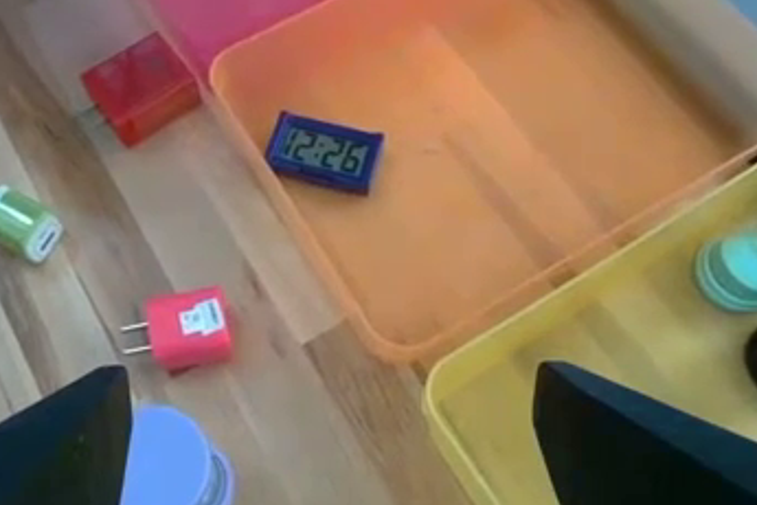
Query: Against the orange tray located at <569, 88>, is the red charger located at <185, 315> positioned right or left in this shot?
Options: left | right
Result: left
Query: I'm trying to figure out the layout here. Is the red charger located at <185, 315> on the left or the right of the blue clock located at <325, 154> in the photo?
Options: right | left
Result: left
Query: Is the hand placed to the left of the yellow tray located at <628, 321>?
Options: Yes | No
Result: Yes
